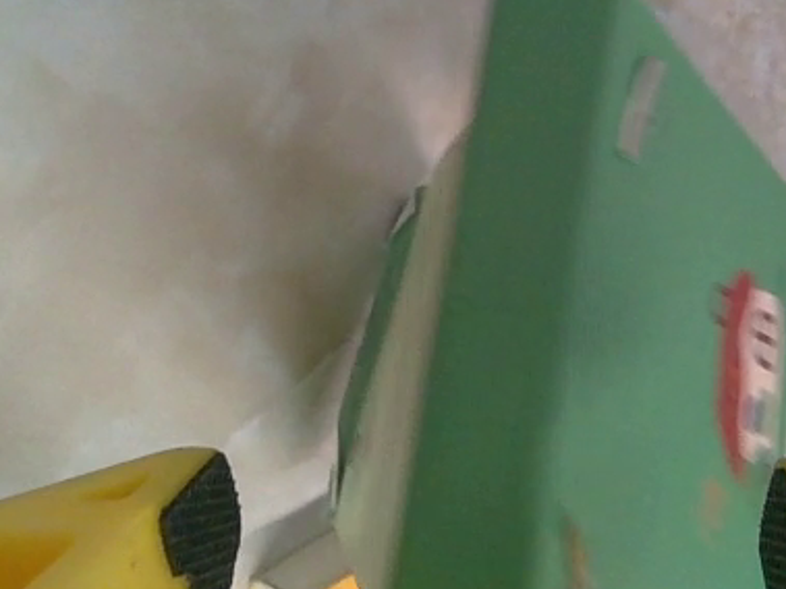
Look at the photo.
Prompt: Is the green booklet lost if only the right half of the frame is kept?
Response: no

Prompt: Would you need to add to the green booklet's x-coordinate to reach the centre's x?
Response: no

